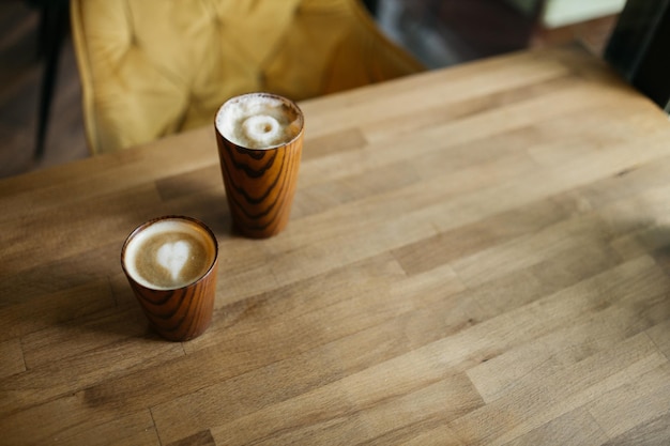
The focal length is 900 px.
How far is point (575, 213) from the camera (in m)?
0.924
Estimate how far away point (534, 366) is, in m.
0.797
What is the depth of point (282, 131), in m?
0.815
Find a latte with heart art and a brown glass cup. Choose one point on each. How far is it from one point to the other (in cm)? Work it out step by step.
Latte with heart art: pixel (169, 255), depth: about 75.5 cm
Brown glass cup: pixel (260, 174), depth: about 79.6 cm
Gap across the image: about 10.0 cm
Depth gap = 79.6 - 75.5 = 4.1 cm
Straight-line distance = sqrt(gap across the image^2 + depth gap^2) = sqrt(10.0^2 + 4.1^2) = 10.8 cm
